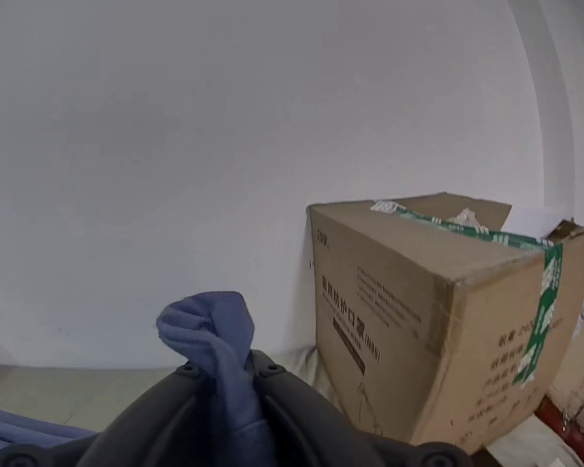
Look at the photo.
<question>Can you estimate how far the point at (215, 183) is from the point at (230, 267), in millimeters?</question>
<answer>Best guess: 264 mm.</answer>
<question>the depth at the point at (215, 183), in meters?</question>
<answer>The point at (215, 183) sits about 0.791 m away.</answer>
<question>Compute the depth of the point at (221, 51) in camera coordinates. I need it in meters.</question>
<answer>Looks like 0.713 m.</answer>
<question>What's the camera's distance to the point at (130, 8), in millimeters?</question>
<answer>I'd estimate 602 mm.</answer>
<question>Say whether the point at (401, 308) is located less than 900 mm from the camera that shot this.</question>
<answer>yes</answer>
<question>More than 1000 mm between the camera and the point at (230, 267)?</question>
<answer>no</answer>
